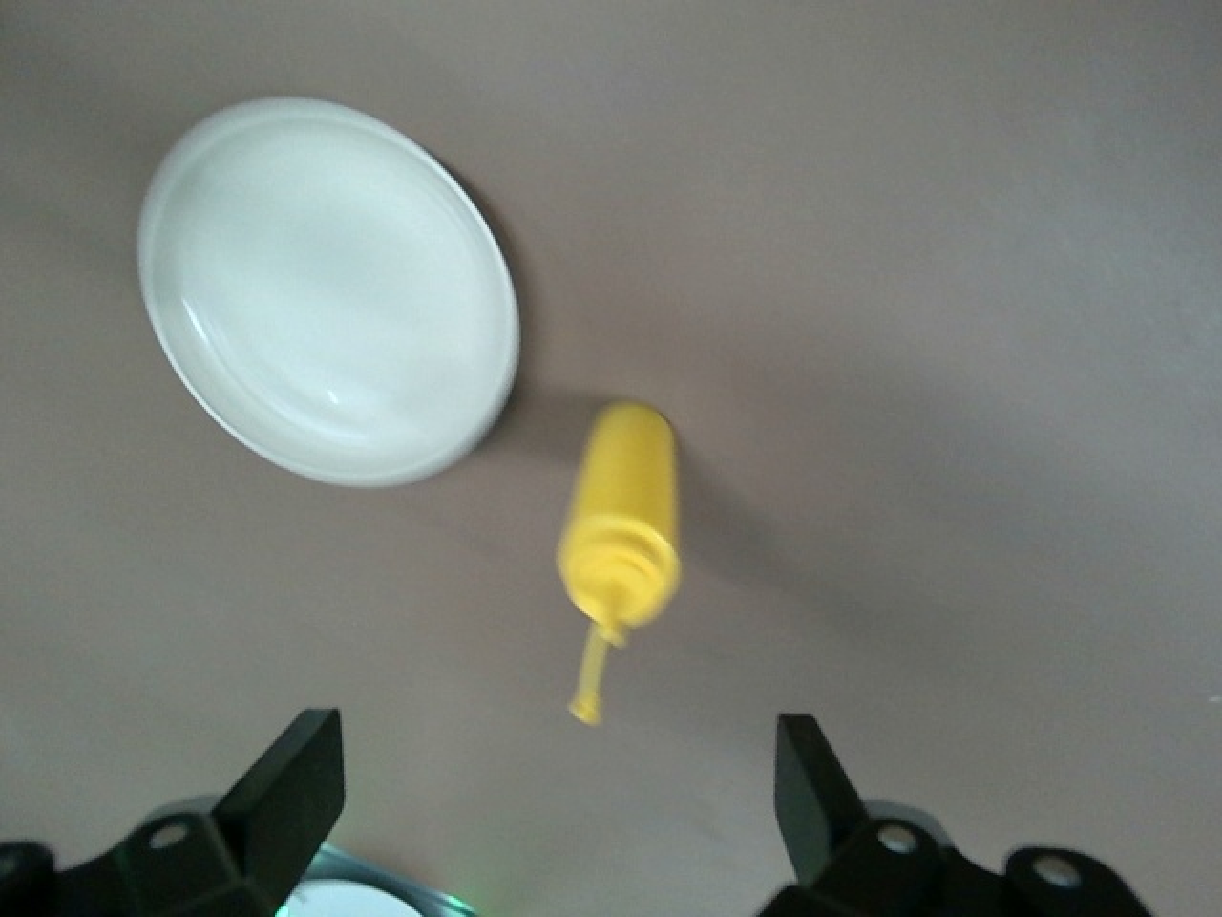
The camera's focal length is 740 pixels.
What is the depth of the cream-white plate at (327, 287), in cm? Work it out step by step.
True size: about 20.9 cm
Edges: (179, 143), (478, 442)
Size in pixels = sqrt((478 - 179)^2 + (442 - 143)^2) = 423 px
Distance = focal length * true size / size in pixels = 740 * 20.9 / 423 = 36.6 cm
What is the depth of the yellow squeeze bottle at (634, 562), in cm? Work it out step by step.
True size: about 5.1 cm
Edges: (558, 565), (678, 561)
Size in pixels = sqrt((678 - 558)^2 + (565 - 561)^2) = 120 px
Distance = focal length * true size / size in pixels = 740 * 5.1 / 120 = 31.4 cm
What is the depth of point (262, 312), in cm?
40.7
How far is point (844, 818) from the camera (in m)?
0.113
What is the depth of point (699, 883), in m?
0.598
